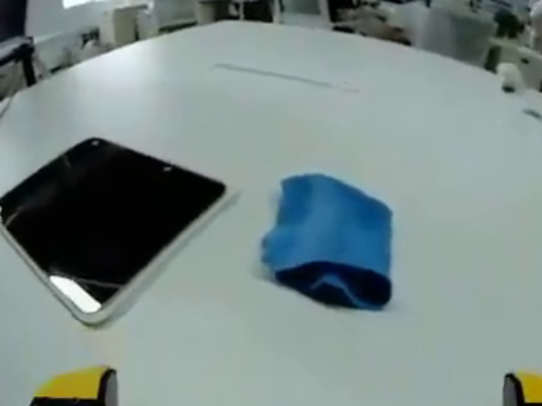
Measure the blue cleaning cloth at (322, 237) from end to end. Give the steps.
True span ≈ 8.5 cm
Opposite edges: (275, 222), (390, 260)
Span in the image = √((390 - 275)² + (260 - 222)²) = 121 px
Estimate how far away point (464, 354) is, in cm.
17.7
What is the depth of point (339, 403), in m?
0.156
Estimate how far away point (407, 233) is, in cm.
25.8
